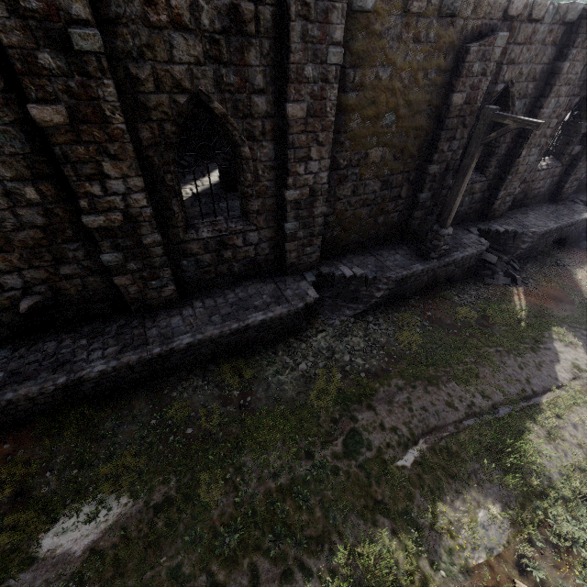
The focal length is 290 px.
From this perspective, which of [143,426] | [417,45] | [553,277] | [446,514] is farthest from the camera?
[553,277]

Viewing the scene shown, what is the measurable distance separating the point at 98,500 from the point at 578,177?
22428 mm

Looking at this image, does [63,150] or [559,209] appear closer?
[63,150]

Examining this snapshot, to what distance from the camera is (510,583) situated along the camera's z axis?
524 centimetres

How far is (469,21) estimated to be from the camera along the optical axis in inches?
300

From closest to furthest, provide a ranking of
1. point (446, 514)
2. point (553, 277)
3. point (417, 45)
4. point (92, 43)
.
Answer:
point (92, 43) → point (446, 514) → point (417, 45) → point (553, 277)

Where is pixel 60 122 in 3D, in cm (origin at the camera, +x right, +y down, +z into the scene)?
(-399, -294, 504)

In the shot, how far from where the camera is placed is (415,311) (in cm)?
1054

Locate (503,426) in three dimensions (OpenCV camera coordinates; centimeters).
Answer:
(488, 311, 684)

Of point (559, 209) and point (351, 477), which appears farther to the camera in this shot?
point (559, 209)

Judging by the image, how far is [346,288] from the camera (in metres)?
10.4

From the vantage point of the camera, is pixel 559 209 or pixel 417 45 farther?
pixel 559 209

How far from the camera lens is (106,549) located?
512 cm

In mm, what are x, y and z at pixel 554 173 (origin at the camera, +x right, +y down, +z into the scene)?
(12523, -5744, 14086)

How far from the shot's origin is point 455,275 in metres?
11.6

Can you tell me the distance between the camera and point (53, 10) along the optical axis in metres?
4.32

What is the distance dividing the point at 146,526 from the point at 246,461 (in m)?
2.06

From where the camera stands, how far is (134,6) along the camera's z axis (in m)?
4.87

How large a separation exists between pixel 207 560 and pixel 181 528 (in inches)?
28.8

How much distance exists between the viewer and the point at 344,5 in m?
5.95

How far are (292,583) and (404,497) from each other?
268 centimetres

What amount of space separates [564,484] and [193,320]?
9.58 metres

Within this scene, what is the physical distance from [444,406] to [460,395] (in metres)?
0.69
